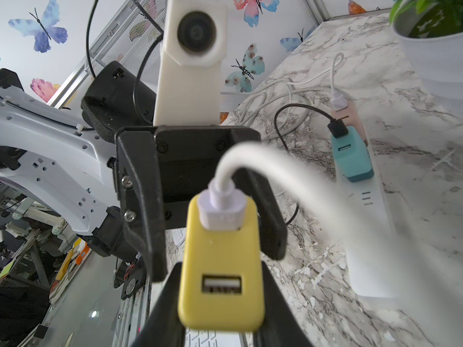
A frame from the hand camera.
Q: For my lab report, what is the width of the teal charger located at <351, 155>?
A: 3.4 centimetres
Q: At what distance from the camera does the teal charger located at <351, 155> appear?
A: 22.5 centimetres
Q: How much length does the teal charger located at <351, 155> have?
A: 5.1 centimetres
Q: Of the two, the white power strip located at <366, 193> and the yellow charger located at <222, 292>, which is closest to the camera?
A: the yellow charger
